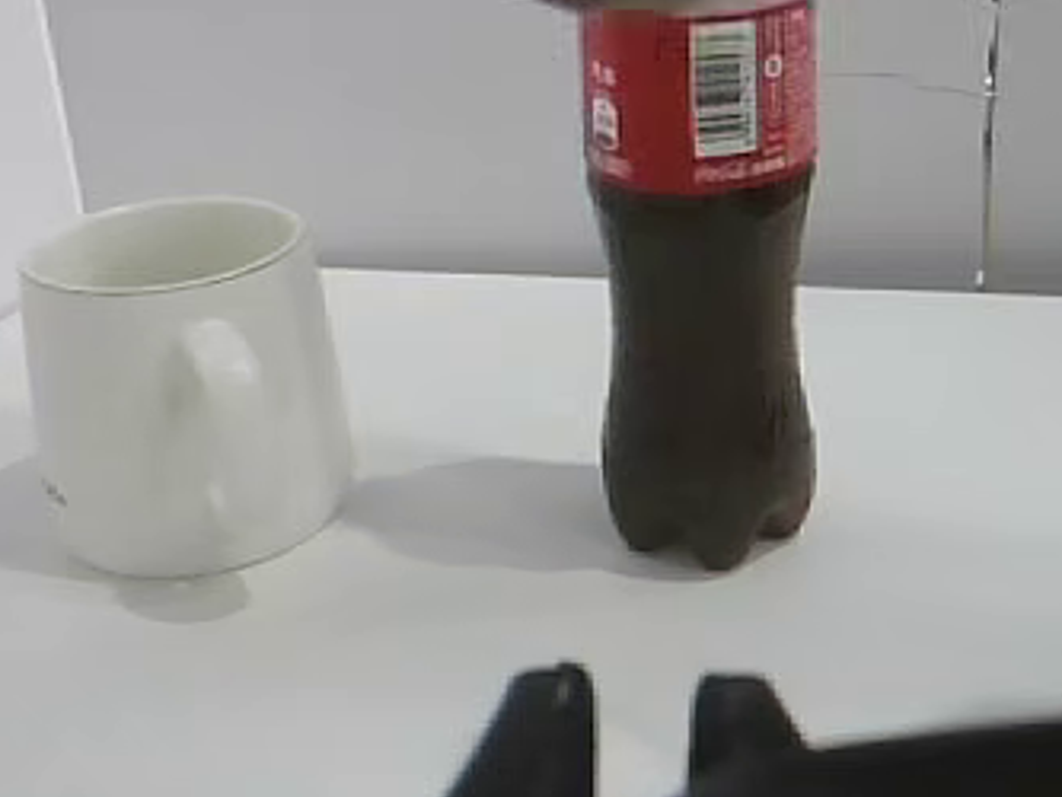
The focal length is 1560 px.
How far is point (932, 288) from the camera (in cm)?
68.1
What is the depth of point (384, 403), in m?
0.563
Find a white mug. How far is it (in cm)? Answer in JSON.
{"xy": [196, 457], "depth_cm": 43.5}
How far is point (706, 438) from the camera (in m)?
0.432
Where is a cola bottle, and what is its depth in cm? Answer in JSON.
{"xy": [700, 90], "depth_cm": 39.5}
